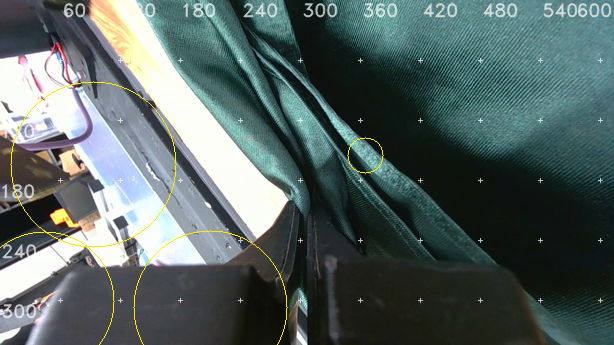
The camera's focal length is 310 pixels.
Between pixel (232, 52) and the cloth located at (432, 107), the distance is 8.0 cm.
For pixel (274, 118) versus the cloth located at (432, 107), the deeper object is pixel (274, 118).
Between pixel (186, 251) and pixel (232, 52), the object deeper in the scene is pixel (186, 251).
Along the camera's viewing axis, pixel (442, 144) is 10.0 cm out.
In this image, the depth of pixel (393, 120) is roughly 10.8 cm.
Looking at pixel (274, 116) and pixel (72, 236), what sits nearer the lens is pixel (274, 116).
